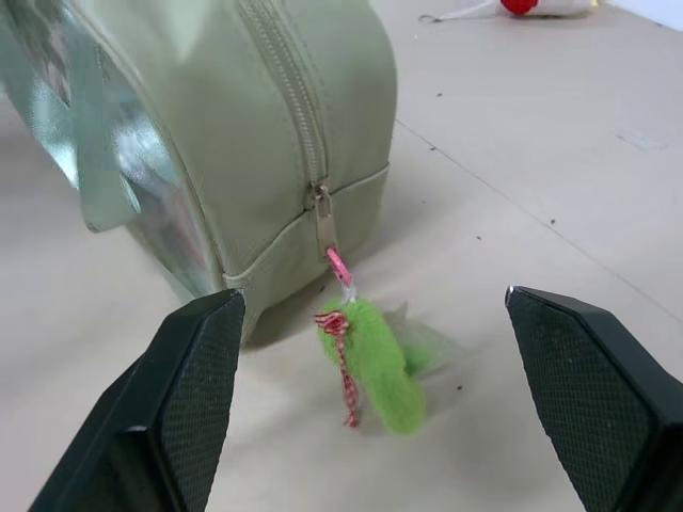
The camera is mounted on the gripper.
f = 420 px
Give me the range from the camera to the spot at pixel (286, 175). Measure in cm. 16cm.
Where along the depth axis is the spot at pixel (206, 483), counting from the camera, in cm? 7cm.
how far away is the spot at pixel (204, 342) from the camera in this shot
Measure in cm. 7cm.
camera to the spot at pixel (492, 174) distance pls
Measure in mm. 293mm.
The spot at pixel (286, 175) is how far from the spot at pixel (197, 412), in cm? 10cm.
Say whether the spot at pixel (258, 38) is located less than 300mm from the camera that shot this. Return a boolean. True
